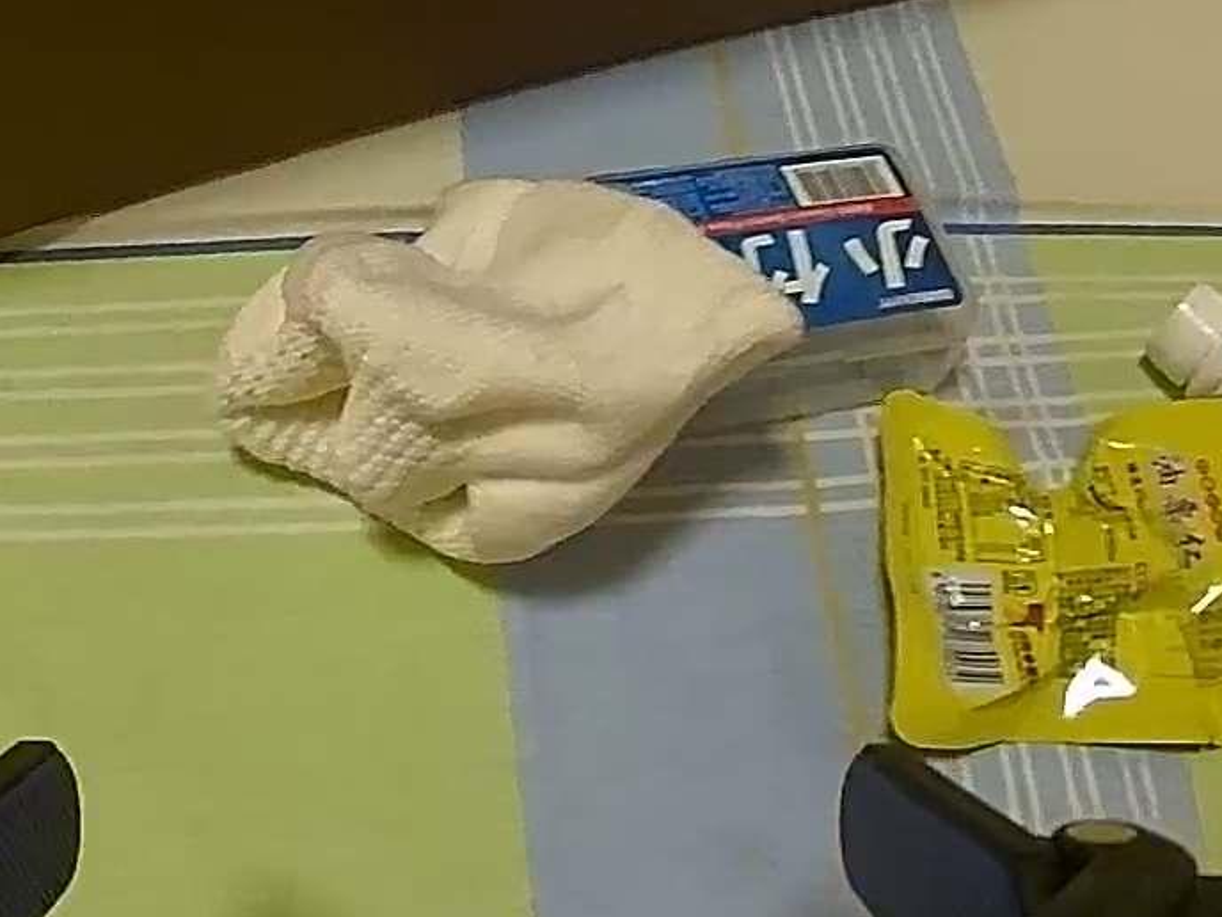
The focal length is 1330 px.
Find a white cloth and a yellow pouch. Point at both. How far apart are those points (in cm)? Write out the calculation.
White cloth: pixel (482, 382), depth ≈ 22.5 cm
Yellow pouch: pixel (1134, 606), depth ≈ 25.6 cm
Difference in the image plane ≈ 14.7 cm
Depth difference = 25.6 − 22.5 = 3.1 cm
Straight-line distance = √(difference in the image plane² + depth difference²) = √(14.7² + 3.1²) = 15.0 cm
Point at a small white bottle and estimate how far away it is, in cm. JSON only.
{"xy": [1203, 350], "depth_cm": 28.2}
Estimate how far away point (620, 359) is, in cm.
22.9
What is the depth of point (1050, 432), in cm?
29.4
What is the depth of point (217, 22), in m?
0.268
